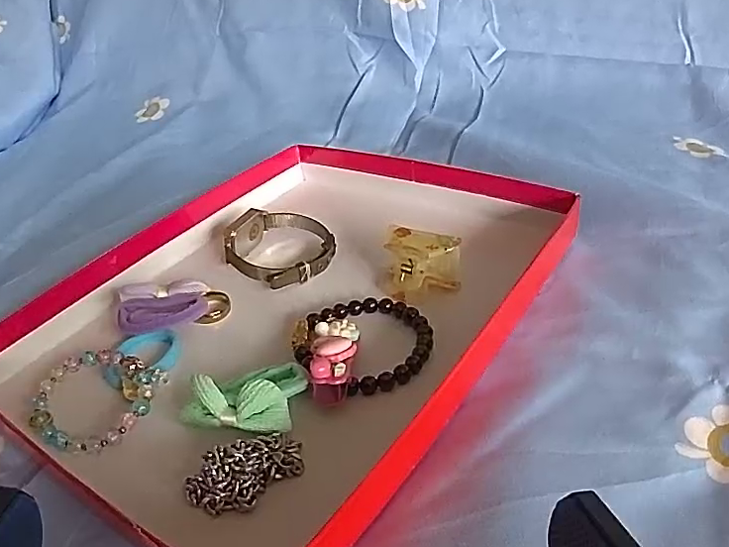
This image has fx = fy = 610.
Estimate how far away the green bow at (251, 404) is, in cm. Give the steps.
Actual span ≈ 3.8 cm
Endpoints: (192, 400), (287, 407)
Apparent span = √((287 − 192)² + (407 − 400)²) = 95 px
Depth = focal length × actual span / apparent span = 610 × 3.8 / 95 = 24.4 cm
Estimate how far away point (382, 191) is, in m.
0.403
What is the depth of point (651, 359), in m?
0.234
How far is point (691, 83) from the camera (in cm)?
42.6
